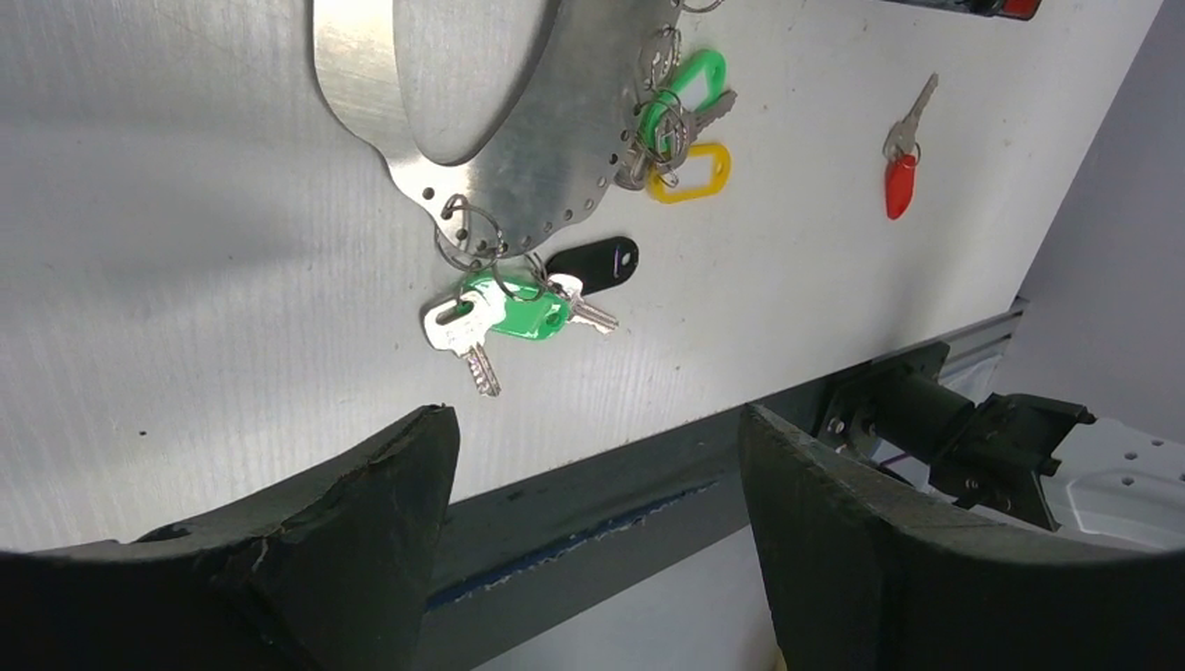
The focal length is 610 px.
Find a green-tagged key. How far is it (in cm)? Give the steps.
Pixel: (537, 318)
Endpoints: (509, 334), (521, 276)
Span in pixels = sqrt((521 - 509)^2 + (334 - 276)^2) = 59 px
Real span: about 2.3 cm
Distance = focal length * real span / span in pixels = 610 * 2.3 / 59 = 23.8 cm
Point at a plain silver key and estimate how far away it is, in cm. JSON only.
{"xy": [590, 315], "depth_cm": 26.2}
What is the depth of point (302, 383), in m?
0.20
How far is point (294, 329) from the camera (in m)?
0.19
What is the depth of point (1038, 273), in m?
0.67
